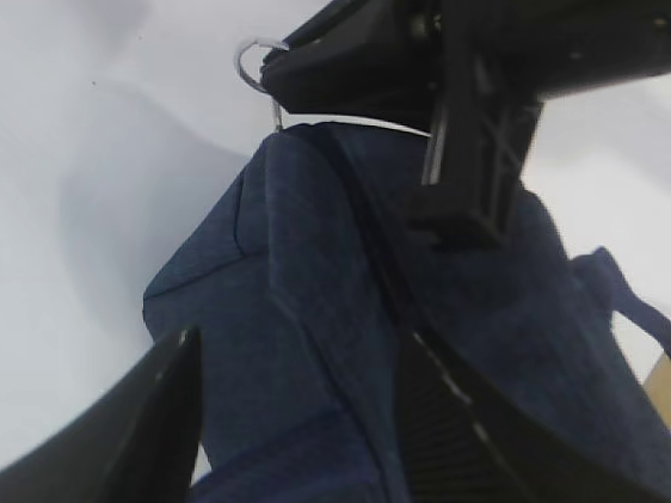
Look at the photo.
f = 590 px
Sighting down the gripper, is the fabric at (558, 374) within 4 cm of that line?
Nope
